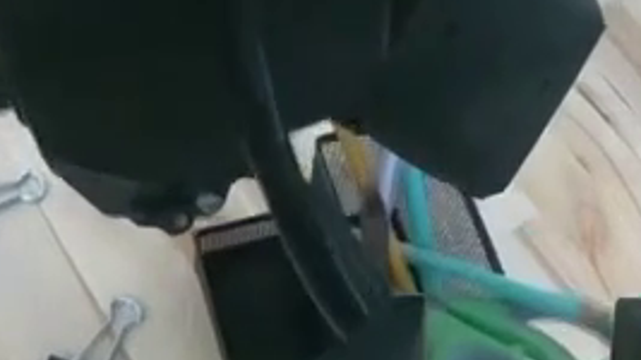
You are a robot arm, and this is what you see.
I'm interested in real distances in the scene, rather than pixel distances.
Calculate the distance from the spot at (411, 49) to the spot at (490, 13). 21 millimeters
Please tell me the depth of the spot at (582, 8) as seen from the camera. 184 millimeters
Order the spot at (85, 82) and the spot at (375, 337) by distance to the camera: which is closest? the spot at (375, 337)
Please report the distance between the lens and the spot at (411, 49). 192 millimeters
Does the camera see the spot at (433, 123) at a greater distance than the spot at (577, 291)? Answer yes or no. no
